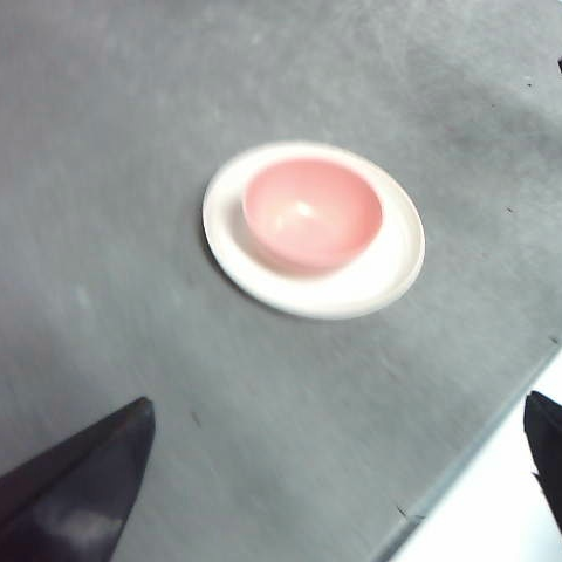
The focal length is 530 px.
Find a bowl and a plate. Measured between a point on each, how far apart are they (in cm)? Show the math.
Bowl: at (312, 211), depth ≈ 50.7 cm
Plate: at (397, 259), depth ≈ 50.5 cm
Difference across the image ≈ 9.4 cm
Depth difference = 50.7 − 50.5 = 0.2 cm
Straight-line distance = √(difference across the image² + depth difference²) = √(9.4² + 0.2²) = 9.4 cm
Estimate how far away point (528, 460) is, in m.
0.418
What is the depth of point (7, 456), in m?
0.339
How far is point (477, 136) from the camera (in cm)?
64.5
